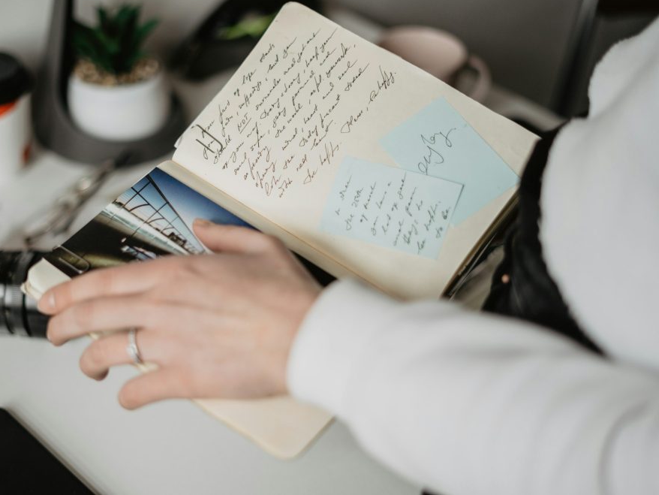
The blue sticky note at (449, 155) — real length? 7.6 centimeters
longest dimension the white ceramic pot 8.3 centimeters
Wider than 6 centimeters? I mean the notebook page at (324, 129). Answer yes or no. yes
Give your best guess for how wide the open notebook is. 24.9 centimeters
Would you say the white ceramic pot or the blue sticky note at (449, 155) is farther from the camera? the white ceramic pot
